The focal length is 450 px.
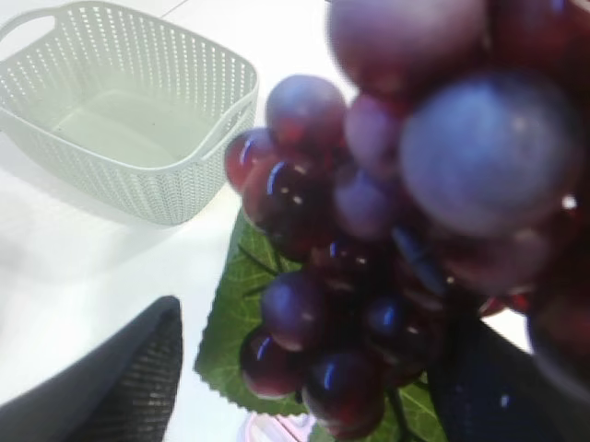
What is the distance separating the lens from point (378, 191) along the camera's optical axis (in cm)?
8.0

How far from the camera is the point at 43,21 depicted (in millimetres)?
541

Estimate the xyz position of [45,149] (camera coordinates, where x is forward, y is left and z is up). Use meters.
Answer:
(0.343, 0.187, 0.043)

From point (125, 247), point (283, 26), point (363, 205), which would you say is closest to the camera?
point (363, 205)

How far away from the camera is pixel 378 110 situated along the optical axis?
0.228ft

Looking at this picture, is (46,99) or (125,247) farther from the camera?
(46,99)

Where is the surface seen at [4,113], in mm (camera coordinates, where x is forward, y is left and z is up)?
(331, 211, 67)

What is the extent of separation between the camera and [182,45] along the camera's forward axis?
1.366 ft

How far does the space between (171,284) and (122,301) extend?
0.038m

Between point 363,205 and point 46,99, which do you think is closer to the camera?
point 363,205

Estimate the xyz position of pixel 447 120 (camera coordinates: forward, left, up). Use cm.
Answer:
(5.8, -1.9, 1.1)

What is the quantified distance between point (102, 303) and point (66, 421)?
300mm

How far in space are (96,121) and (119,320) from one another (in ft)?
0.708

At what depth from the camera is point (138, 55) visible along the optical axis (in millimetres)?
446

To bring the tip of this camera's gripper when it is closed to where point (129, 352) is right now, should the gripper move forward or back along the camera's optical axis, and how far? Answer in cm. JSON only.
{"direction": "back", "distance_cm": 3.3}

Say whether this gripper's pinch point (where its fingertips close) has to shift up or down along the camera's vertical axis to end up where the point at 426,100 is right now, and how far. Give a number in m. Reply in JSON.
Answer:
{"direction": "up", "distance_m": 0.046}

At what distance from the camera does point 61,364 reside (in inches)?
12.38

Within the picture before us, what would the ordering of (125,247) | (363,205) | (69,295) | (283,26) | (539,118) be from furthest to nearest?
(283,26), (125,247), (69,295), (363,205), (539,118)

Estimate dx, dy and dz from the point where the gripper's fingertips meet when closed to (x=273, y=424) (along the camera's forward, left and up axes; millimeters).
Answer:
(179, 17, -112)

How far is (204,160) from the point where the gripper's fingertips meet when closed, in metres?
0.235

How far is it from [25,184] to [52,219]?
0.049 meters

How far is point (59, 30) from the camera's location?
41.4 centimetres

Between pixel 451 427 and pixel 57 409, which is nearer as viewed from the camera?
pixel 57 409

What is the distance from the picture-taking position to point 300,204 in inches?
3.62

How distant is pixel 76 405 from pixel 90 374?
0.40 inches

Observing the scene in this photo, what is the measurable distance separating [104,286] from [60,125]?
0.187 m

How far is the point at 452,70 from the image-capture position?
0.060m
